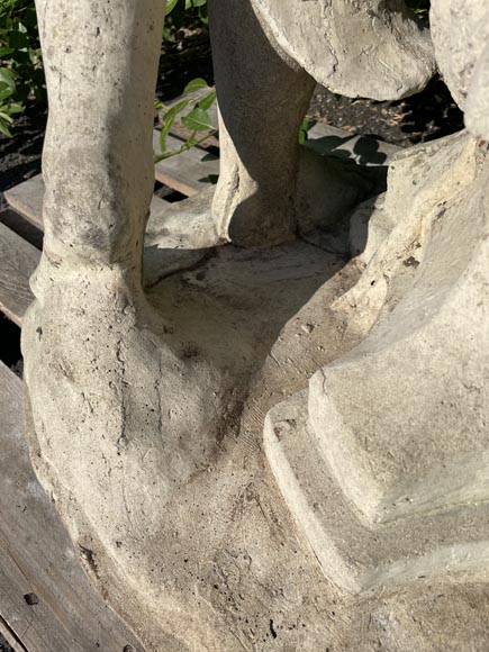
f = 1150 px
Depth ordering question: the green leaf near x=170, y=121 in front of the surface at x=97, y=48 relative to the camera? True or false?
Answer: false
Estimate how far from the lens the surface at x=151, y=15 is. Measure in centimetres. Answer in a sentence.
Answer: The surface at x=151, y=15 is at a depth of 107.1 centimetres.
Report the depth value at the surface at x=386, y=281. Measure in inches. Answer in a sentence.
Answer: The distance from the camera to the surface at x=386, y=281 is 45.5 inches.
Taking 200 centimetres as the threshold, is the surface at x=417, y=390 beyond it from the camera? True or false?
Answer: false
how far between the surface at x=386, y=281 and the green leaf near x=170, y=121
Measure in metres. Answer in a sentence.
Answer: Measured point to point, the surface at x=386, y=281 and the green leaf near x=170, y=121 are 0.470 metres apart.
